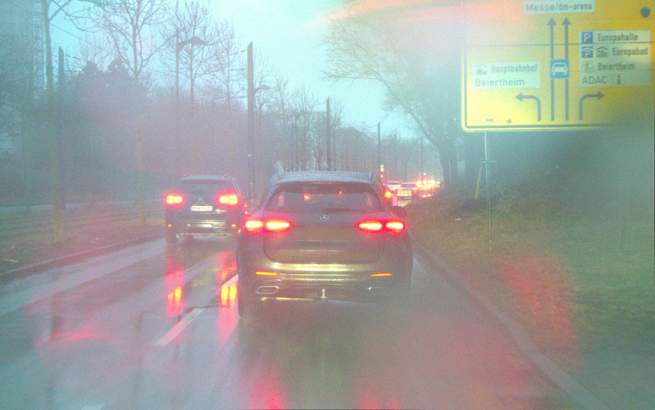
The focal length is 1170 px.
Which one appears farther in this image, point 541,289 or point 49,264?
point 49,264

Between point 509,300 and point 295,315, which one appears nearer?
point 295,315

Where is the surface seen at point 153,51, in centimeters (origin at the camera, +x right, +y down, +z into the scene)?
(-496, -430, 3378)

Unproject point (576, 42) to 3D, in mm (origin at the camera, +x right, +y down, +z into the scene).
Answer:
(4404, -2757, 20520)

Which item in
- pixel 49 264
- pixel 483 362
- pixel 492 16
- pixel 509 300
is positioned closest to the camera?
pixel 483 362

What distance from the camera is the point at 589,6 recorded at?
20.5 m

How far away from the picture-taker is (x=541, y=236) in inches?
1008

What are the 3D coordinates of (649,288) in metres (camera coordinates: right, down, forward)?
(3.83, 1.03, 13.80)

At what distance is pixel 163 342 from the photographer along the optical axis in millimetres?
11168

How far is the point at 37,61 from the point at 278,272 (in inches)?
1801

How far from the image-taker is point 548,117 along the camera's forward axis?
2064 cm

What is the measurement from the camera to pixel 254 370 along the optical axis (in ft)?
37.3

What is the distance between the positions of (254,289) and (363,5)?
33.7 ft

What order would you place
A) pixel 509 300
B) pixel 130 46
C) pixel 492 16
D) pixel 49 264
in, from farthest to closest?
pixel 130 46
pixel 492 16
pixel 49 264
pixel 509 300

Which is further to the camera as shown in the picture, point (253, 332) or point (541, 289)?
point (541, 289)

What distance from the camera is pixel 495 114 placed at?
20.7 meters

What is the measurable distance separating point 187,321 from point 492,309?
116 inches

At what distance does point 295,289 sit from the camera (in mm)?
11471

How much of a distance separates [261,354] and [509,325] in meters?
2.42

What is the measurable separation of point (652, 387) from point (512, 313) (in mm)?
3952

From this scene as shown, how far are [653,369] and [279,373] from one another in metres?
3.66

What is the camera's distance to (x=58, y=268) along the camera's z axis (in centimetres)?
1994

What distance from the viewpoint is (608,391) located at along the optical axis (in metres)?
8.69
